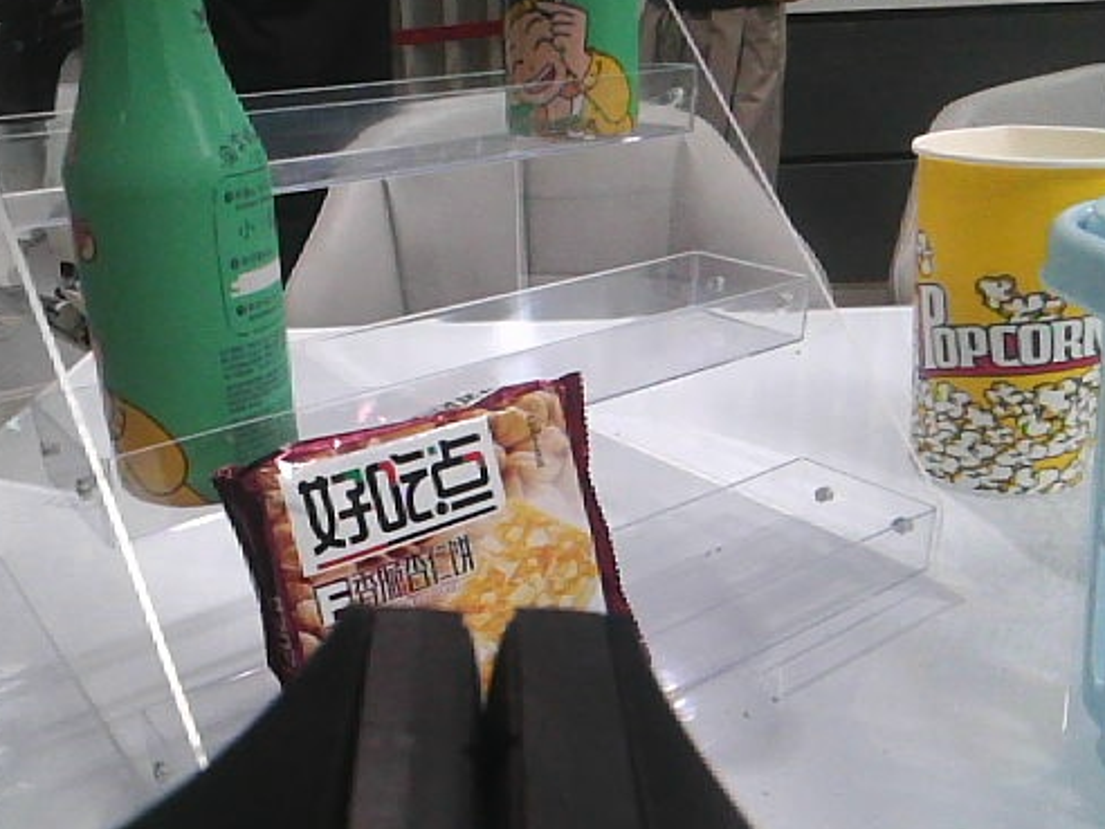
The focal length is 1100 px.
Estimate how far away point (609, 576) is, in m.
0.423
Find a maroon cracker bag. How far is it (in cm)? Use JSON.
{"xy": [430, 522], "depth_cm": 37.1}
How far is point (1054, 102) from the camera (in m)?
1.139
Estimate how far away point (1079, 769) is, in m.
0.388
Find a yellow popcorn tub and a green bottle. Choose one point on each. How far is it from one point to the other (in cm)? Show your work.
Yellow popcorn tub: at (1007, 308), depth ≈ 54.2 cm
Green bottle: at (176, 219), depth ≈ 34.4 cm
Difference in the image plane ≈ 35.1 cm
Depth difference = 54.2 - 34.4 = 19.8 cm
Total distance = √(difference in the image plane² + depth difference²) = √(35.1² + 19.8²) = 40.3 cm
